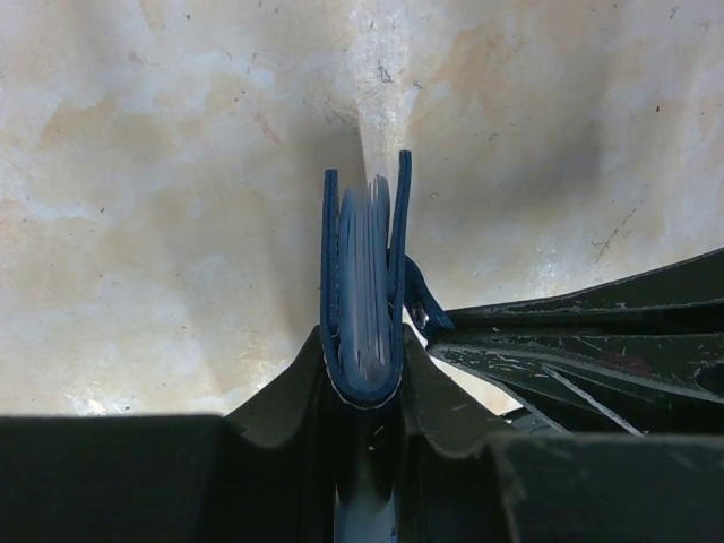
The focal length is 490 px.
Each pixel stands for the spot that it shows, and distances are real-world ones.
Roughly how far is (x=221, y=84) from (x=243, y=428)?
0.326ft

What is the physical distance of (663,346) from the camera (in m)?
0.123

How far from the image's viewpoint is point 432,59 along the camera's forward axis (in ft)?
0.492

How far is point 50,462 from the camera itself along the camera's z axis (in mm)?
33

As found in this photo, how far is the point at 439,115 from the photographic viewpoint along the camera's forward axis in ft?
0.525

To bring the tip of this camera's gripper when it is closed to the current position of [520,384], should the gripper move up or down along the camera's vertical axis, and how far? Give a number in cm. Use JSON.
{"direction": "down", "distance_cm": 1.9}

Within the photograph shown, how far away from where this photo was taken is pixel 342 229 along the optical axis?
111 mm

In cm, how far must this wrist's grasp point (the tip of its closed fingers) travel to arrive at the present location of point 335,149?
5.9

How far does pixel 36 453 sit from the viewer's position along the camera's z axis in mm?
33

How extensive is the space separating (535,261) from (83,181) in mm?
169

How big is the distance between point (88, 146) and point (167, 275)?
4.5cm

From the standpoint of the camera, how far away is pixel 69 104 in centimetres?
12.6

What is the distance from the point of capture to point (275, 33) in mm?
133

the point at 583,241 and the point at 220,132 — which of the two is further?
the point at 583,241

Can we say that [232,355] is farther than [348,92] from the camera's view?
Yes

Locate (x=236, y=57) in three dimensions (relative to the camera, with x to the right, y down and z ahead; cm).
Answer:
(-3.4, -5.8, 13.2)

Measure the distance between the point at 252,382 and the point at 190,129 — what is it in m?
0.099

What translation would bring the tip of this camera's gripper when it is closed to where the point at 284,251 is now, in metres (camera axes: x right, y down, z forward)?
(-0.027, -0.026, 0.018)

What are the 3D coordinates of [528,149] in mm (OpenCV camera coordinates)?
(61, -44, 178)

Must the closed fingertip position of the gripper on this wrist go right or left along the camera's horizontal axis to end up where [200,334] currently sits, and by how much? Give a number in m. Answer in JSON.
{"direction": "left", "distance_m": 0.058}

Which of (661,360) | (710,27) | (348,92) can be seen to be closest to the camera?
(661,360)

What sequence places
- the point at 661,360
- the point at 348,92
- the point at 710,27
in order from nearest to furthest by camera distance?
the point at 661,360
the point at 348,92
the point at 710,27

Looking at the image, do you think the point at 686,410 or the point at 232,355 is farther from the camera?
the point at 232,355

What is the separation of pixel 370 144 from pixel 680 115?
0.431 feet

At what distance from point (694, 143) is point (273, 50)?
0.178 metres

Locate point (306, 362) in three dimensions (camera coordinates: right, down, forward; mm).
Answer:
(-12, 20, 109)

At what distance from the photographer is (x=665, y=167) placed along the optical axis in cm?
20.4
